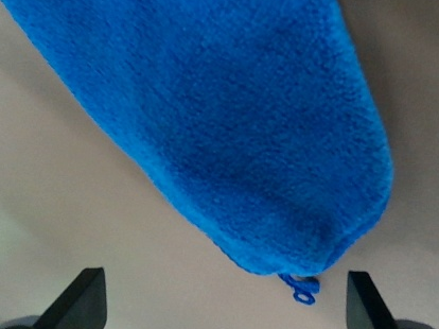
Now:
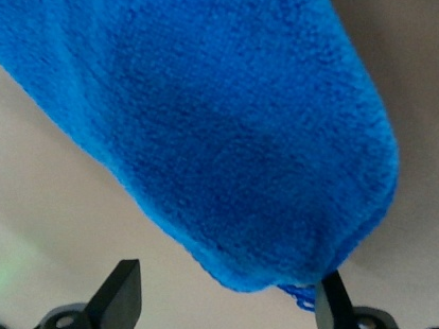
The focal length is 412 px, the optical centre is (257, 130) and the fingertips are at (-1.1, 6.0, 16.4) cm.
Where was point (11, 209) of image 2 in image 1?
[6, 189]
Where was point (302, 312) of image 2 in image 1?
[296, 303]
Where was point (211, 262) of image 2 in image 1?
[231, 248]
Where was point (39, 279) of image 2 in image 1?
[19, 259]
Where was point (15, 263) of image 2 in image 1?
out of view
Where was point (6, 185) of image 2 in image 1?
[7, 165]
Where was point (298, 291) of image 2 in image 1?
[295, 282]
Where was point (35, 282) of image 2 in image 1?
[14, 262]
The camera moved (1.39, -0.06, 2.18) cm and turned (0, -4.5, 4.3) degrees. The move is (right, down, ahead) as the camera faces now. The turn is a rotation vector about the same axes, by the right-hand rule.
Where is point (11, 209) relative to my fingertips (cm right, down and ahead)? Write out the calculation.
Same point in image 1: (6, 189)
Lens distortion: small
Corrected for the turn = (6, 189) rotated by (0, 4.5, -4.3) degrees = (53, 203)
Shift in x = 53 - 11 = 42 px
Pixels from centre = 53 - 257 = -204 px
Depth = (focal length * move right - pixels from centre * move ahead) / shift = (412 * 1.39 - (-204) * 2.18) / 42 = (572.68 - (-444.72)) / 42 = 1017.4 / 42 = 24.2 cm
Right of the camera ~ -14.6 cm
Down from the camera ~ 4.7 cm
Offset = (right, down, depth) - fingertips = (-14.6, 4.7, 24.2) - (-1.1, 6.0, 16.4) = (-13.5, -1.3, 7.8) cm
Between the fingers? no
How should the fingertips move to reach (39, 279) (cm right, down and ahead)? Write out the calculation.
Same point in image 1: (19, 259)
Lens distortion: small
Corrected for the turn = (19, 259) rotated by (0, 4.5, -4.3) degrees = (70, 269)
Shift in x = 70 - 39 = 31 px
Pixels from centre = 70 - 257 = -187 px
Depth = (focal length * move right - pixels from centre * move ahead) / shift = (412 * 1.39 - (-187) * 2.18) / 31 = (572.68 - (-407.66)) / 31 = 980.34 / 31 = 31.6 cm
Right of the camera ~ -16.9 cm
Down from the camera ~ 11.6 cm
Offset = (right, down, depth) - fingertips = (-16.9, 11.6, 31.6) - (-1.1, 6.0, 16.4) = (-15.8, 5.6, 15.2) cm
Between the fingers? no
